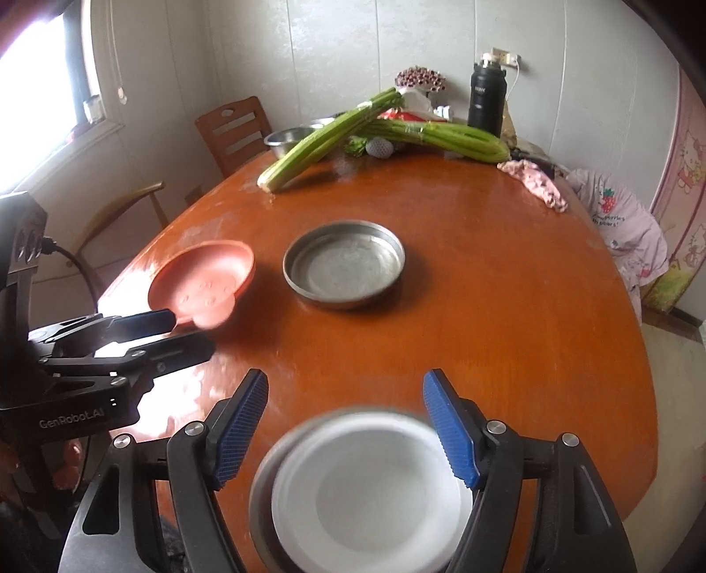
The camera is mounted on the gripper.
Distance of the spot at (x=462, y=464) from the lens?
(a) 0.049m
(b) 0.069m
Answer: b
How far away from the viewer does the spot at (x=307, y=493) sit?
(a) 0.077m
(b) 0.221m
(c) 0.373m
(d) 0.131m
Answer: d
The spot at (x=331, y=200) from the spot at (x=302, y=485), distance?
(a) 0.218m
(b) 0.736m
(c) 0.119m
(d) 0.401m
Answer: d
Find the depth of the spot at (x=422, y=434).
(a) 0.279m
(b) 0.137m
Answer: b
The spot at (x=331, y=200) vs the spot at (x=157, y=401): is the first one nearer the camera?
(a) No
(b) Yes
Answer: a
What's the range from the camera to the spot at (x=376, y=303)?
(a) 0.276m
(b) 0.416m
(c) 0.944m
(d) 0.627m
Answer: a
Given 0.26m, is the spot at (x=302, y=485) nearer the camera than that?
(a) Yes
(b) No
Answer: a
